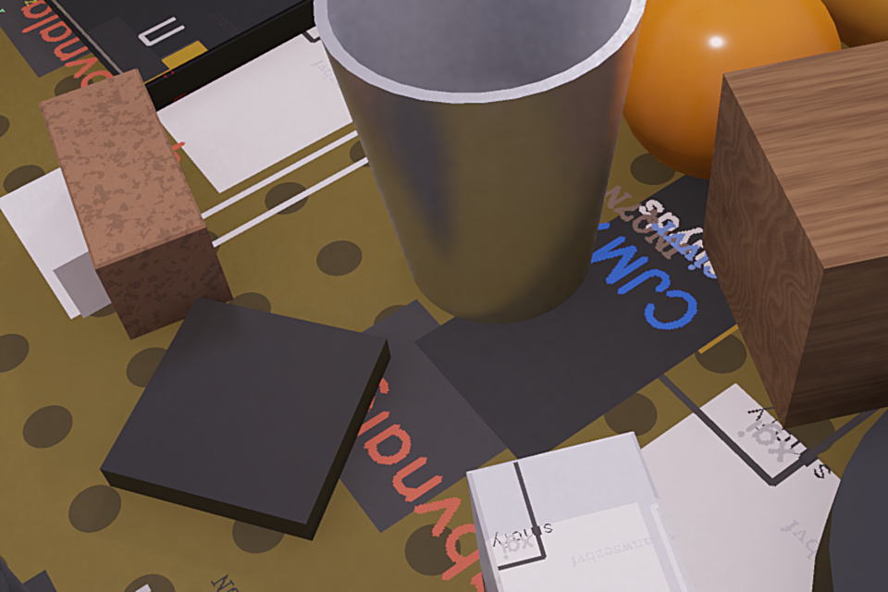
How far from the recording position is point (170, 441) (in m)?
0.293

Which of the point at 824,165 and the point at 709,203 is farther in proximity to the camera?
the point at 709,203

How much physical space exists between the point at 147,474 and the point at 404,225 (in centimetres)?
8.8

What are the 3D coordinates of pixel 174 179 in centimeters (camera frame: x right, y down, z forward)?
(-7.3, -3.1, 31.7)

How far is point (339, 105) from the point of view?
377mm

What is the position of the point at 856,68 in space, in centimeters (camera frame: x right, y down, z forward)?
(9.7, -5.4, 27.6)

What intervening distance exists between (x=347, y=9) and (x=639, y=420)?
0.124 metres

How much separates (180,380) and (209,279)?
0.031 metres

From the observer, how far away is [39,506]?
0.968ft

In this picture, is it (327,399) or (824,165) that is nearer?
(824,165)

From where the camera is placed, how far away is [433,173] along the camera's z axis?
0.865 ft

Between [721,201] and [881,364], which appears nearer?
[881,364]

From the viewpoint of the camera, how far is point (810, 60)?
27.9cm

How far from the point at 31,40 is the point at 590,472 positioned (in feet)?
0.988

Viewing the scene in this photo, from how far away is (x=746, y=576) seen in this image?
0.267m

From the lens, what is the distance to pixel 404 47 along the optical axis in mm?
303

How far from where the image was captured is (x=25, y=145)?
1.244 ft
